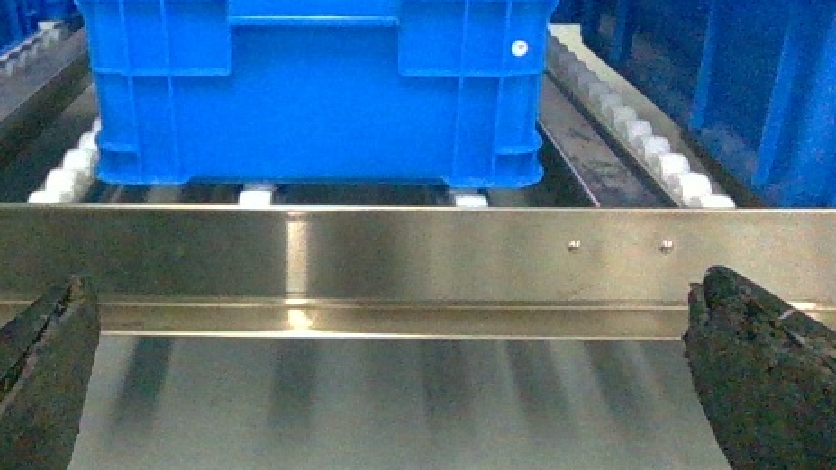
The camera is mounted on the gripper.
In the direction the gripper is pointing, how far off is the crate?
[A] 79 cm [B] 36 cm
=> B
